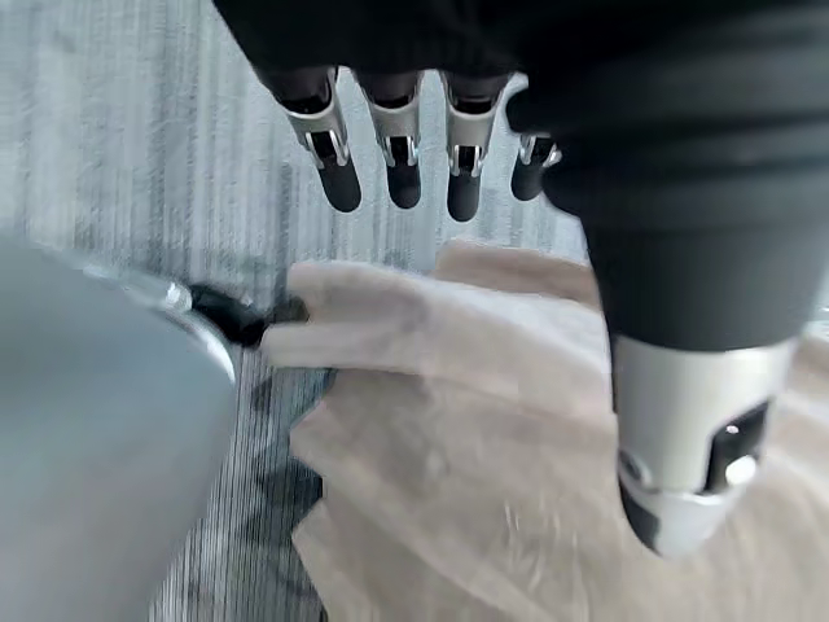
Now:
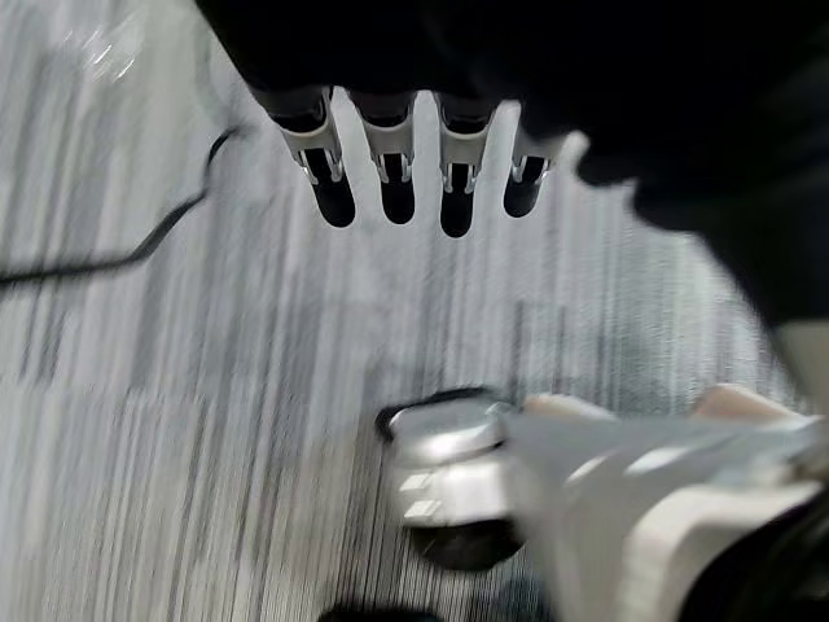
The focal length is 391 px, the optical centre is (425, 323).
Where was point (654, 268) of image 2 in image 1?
hidden
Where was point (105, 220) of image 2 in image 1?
out of view
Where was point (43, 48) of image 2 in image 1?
out of view
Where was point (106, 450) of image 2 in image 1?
out of view
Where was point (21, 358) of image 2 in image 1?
out of view
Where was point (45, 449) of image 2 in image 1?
out of view
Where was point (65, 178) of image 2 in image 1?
out of view
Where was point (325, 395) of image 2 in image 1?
out of view
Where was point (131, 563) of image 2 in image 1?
out of view
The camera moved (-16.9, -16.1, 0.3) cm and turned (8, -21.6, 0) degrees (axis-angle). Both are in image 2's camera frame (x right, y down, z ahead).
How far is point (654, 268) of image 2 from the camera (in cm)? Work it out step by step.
Match in image 1: hidden, so can't triangulate
Estimated depth ≈ 63.5 cm
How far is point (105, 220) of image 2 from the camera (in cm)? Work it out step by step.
Match in image 1: out of view, so can't triangulate
Estimated depth ≈ 57.5 cm
